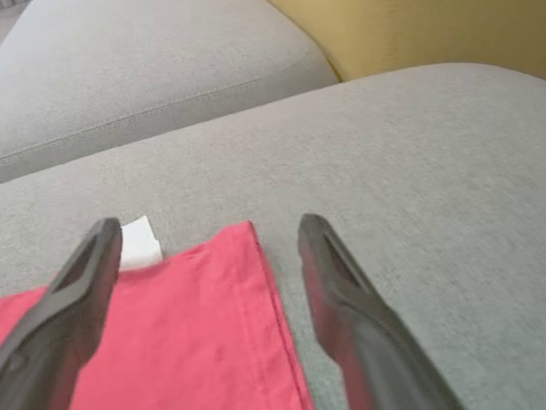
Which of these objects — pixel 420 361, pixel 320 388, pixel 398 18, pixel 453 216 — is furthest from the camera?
pixel 398 18

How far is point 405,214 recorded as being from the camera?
259 millimetres

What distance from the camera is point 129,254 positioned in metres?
0.250

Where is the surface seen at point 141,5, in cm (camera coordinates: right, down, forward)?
(-23.4, -35.6, 74.6)

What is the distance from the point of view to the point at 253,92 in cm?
53.4

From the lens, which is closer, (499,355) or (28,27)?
(499,355)

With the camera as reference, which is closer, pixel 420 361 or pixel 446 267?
pixel 420 361

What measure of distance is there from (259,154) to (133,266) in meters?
0.131

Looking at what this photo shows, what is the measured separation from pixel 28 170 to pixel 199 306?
0.390 metres

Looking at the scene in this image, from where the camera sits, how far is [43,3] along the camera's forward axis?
99.2 centimetres

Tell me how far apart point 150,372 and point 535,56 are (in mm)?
567

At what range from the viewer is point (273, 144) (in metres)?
0.335

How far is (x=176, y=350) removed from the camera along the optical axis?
20.0 centimetres

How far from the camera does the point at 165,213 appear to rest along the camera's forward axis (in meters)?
0.282

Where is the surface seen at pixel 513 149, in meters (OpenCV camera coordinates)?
(0.150, -0.035, 0.300)

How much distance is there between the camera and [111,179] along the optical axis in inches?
12.99

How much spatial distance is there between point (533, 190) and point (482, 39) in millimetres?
315

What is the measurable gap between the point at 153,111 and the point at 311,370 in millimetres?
402

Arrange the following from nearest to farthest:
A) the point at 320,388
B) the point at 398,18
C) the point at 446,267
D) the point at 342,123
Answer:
the point at 320,388 → the point at 446,267 → the point at 342,123 → the point at 398,18

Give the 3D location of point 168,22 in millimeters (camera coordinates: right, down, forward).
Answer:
(-160, -281, 652)

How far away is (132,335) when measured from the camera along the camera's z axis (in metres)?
0.209

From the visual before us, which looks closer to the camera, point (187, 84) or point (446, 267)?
point (446, 267)

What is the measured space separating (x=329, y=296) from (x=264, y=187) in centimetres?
20.7
